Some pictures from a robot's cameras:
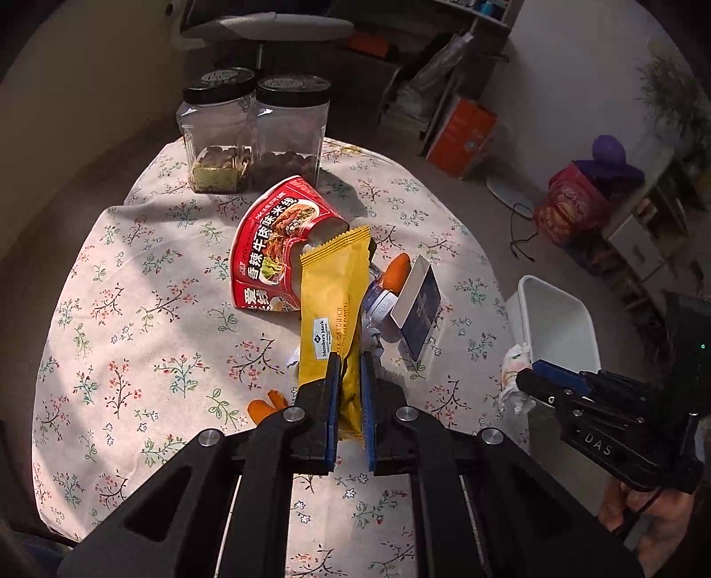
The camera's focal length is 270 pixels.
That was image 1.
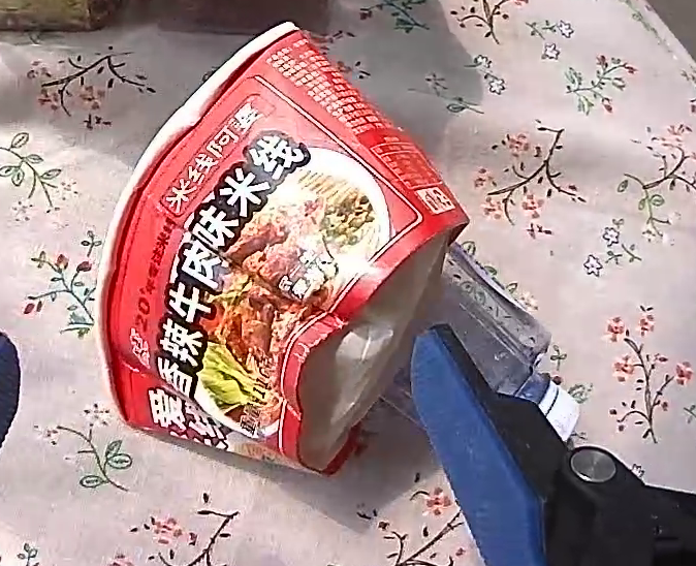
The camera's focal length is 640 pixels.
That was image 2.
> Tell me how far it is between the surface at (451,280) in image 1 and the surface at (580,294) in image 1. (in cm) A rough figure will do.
99 centimetres
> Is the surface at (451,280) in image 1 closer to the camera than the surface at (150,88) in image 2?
No
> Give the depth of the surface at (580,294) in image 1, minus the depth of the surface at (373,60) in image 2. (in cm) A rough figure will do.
58 centimetres
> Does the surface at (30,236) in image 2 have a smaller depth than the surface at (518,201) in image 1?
Yes
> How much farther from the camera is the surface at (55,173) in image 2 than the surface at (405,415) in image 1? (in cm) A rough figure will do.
17 centimetres
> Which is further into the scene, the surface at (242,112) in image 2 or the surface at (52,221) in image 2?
The surface at (52,221) in image 2
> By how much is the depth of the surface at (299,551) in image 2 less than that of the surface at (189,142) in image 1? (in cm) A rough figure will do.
4 centimetres
